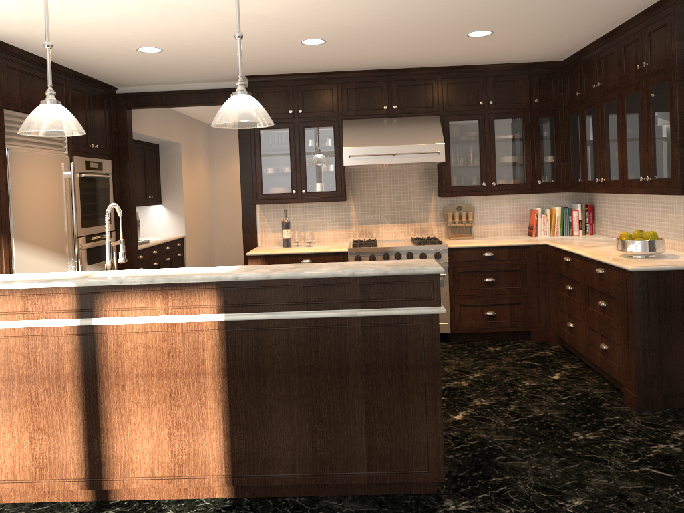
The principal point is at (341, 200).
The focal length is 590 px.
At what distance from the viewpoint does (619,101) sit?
4.47 metres

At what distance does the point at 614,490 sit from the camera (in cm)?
277

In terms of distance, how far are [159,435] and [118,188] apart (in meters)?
3.77

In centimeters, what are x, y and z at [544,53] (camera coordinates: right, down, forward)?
(180, -131, 523)

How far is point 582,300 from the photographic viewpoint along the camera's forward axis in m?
4.56

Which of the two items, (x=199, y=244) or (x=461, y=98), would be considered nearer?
(x=461, y=98)

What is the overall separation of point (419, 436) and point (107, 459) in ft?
4.82

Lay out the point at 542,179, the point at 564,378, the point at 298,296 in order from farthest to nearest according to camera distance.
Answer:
the point at 542,179
the point at 564,378
the point at 298,296

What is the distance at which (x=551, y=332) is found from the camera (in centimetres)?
529

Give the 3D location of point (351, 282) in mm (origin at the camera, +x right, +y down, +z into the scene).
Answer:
(45, 375, 2718)

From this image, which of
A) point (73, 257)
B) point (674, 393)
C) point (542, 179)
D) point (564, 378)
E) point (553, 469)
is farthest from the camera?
point (542, 179)

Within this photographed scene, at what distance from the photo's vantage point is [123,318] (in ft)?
9.00

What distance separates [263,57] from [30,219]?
2215 millimetres

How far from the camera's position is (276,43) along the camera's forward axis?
4.49m

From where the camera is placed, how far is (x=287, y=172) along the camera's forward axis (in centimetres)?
574

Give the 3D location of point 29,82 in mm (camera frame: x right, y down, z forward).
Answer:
(-2383, -903, 4501)

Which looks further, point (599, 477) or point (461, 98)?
point (461, 98)

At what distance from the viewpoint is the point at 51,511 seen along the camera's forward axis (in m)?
2.79

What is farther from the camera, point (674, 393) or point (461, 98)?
point (461, 98)

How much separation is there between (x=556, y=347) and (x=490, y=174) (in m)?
1.67

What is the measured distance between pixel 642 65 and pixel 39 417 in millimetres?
4226

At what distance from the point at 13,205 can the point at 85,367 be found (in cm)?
197

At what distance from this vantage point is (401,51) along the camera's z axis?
16.2 ft
